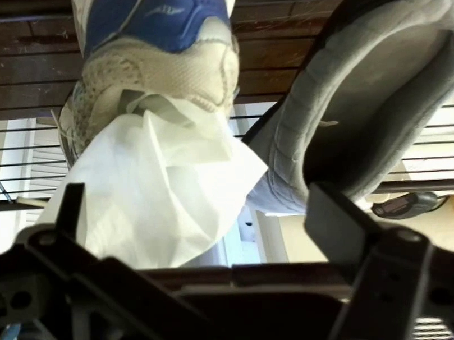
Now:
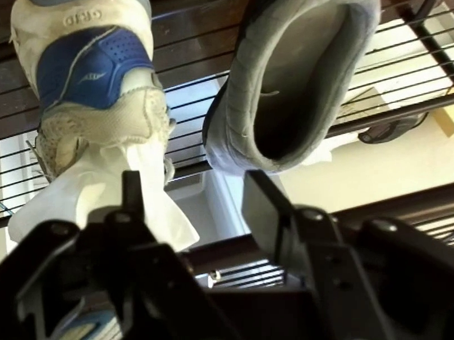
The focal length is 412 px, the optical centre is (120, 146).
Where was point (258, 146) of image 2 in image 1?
[304, 176]
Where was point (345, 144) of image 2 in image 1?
hidden
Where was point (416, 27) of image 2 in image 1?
out of view
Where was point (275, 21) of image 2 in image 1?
[367, 32]
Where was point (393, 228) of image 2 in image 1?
on the gripper
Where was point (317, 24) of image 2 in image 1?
[409, 50]
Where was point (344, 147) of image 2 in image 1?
hidden
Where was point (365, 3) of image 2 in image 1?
out of view
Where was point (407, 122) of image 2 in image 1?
[425, 204]
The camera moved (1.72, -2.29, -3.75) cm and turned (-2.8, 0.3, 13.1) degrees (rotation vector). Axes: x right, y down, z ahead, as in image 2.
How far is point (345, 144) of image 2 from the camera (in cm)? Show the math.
Same point in image 1: hidden, so can't triangulate
Depth ≈ 117.9 cm
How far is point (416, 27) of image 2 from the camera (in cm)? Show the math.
Same point in image 1: out of view, so can't triangulate
Depth ≈ 56.7 cm
